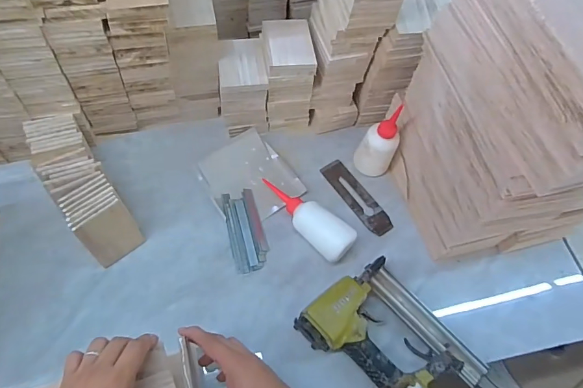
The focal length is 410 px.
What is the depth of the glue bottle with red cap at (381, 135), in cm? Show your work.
Endpoints: (401, 102), (364, 175)
Physical size: about 13.6 cm
Size in the image = sqrt((401 - 364)^2 + (175 - 102)^2) = 82 px
Distance = focal length * physical size / size in the image = 410 * 13.6 / 82 = 68.0 cm
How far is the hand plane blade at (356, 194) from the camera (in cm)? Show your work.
Endpoints: (328, 164), (387, 232)
Physical size: about 16.0 cm
Size in the image = sqrt((387 - 328)^2 + (232 - 164)^2) = 90 px
Distance = focal length * physical size / size in the image = 410 * 16.0 / 90 = 72.9 cm
